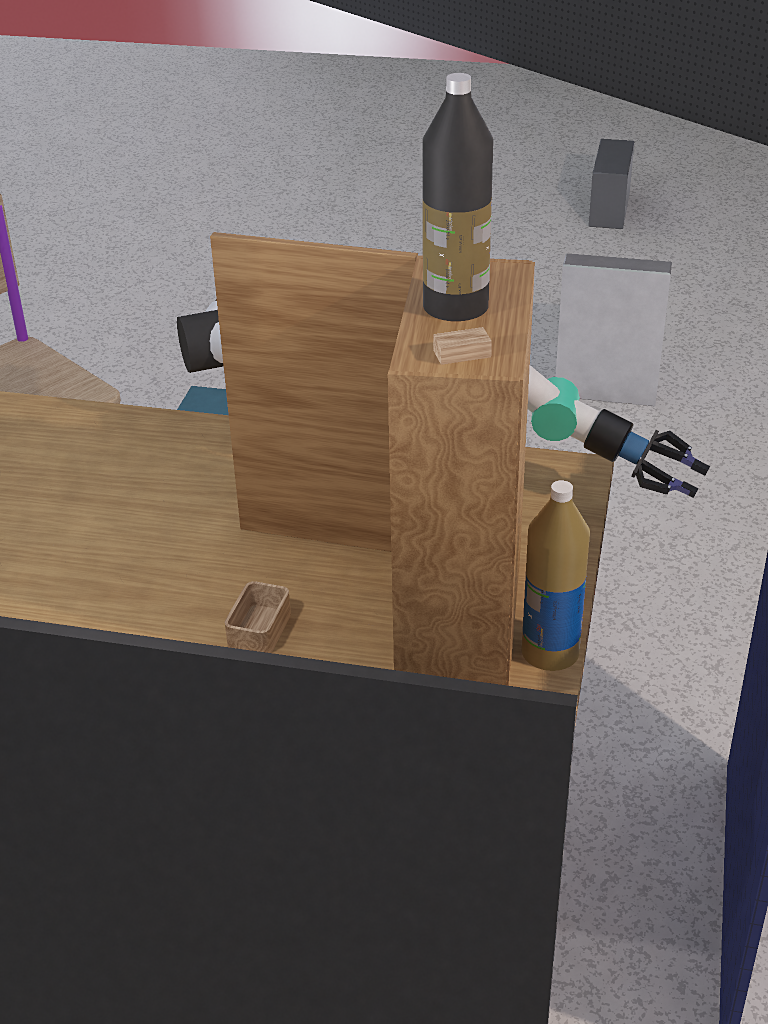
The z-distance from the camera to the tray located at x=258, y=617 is 221 cm.
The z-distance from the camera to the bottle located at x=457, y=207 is 175 cm.
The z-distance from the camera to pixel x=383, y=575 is 229 cm.
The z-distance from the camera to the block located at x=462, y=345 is 175 cm.
